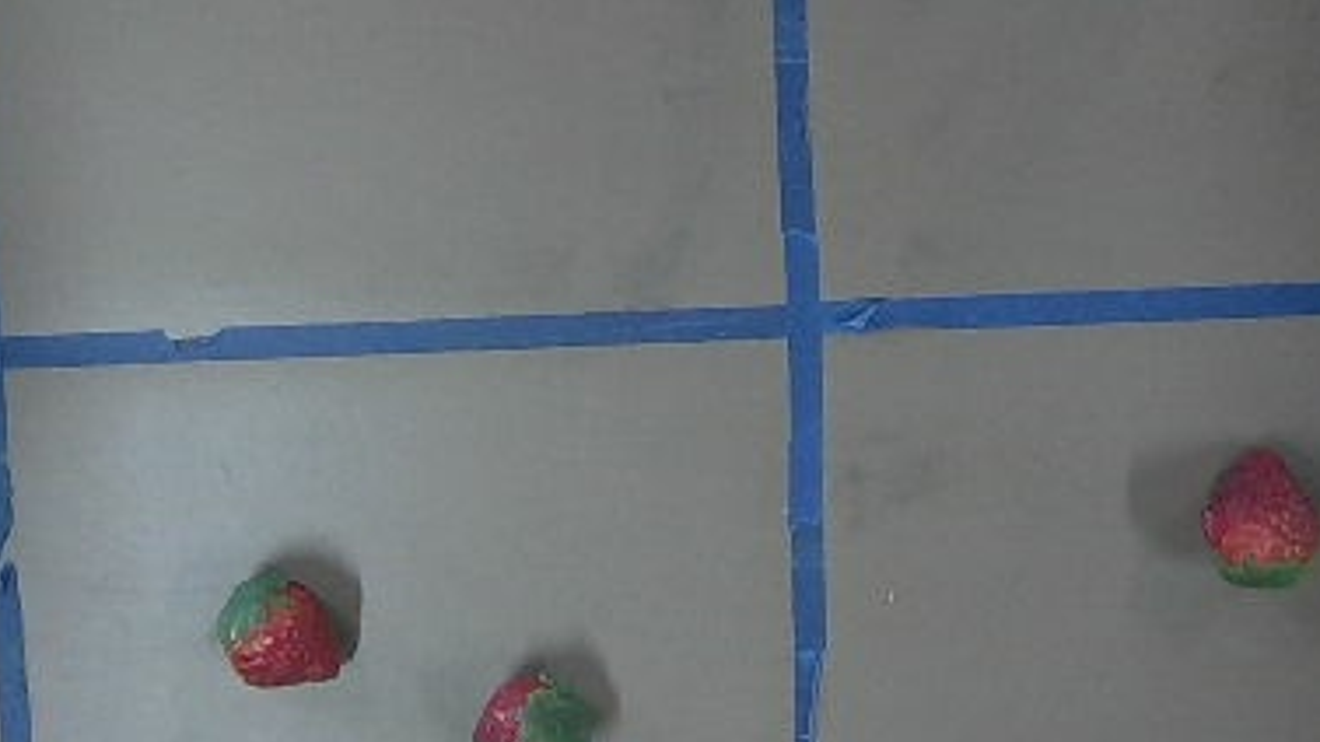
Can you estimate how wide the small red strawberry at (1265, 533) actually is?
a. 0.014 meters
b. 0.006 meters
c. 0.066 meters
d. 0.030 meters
d. 0.030 meters
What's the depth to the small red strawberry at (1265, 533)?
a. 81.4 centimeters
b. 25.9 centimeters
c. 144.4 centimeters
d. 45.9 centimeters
d. 45.9 centimeters
